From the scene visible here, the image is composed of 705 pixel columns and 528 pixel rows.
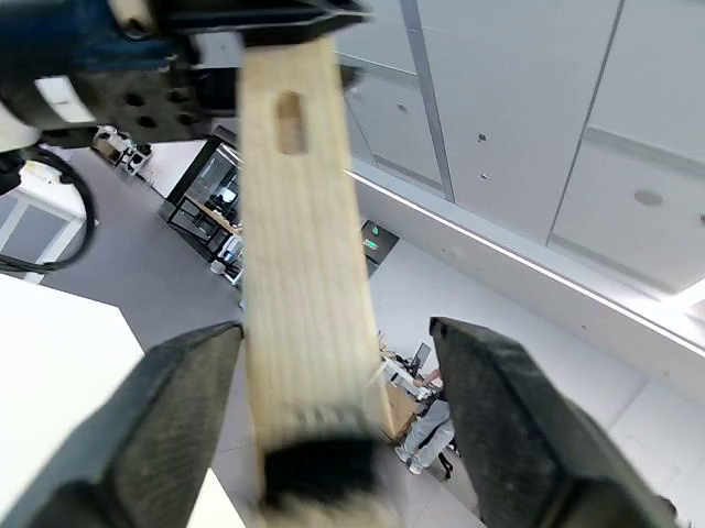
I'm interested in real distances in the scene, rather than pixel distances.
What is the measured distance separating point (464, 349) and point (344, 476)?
0.044 meters

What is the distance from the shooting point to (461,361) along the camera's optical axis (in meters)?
0.082

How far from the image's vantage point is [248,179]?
0.115 m

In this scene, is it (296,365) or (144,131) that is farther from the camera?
(144,131)

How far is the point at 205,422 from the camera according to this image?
0.077 m

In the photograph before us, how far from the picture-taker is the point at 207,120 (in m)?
0.153

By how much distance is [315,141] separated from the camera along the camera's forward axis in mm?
119

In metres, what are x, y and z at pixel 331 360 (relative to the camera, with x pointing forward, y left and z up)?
(0.096, 0.005, -0.021)

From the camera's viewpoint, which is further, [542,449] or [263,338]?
[263,338]

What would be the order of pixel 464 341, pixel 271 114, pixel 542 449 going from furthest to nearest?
pixel 271 114, pixel 464 341, pixel 542 449

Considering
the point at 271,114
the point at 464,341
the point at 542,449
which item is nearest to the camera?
the point at 542,449

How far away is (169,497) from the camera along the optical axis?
6.3 cm

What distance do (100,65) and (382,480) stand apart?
17.4cm

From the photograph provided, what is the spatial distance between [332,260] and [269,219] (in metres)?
0.026

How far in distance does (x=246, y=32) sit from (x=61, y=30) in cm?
6.9

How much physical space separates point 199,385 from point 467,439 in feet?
0.206

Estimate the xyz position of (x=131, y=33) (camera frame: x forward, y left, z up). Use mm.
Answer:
(125, 82, 96)

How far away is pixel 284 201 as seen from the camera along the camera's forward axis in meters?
0.112

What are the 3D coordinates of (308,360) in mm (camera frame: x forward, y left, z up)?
(96, 12, -21)

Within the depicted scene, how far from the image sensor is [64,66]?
127 mm

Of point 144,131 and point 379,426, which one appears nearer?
point 379,426

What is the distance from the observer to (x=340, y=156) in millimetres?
117

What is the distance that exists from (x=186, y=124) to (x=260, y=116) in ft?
0.172
